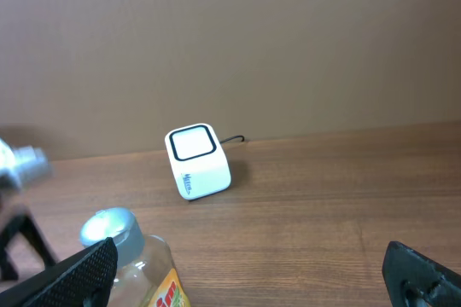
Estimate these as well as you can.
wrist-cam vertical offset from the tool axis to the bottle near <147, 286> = 0.07 m down.
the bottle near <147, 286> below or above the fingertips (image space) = Below.
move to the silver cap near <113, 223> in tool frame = 0.08 m to the left, 0.03 m down, 0.06 m forward.
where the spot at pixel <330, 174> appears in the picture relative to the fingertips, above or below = Above.
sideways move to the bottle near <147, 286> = 0.06 m to the left.
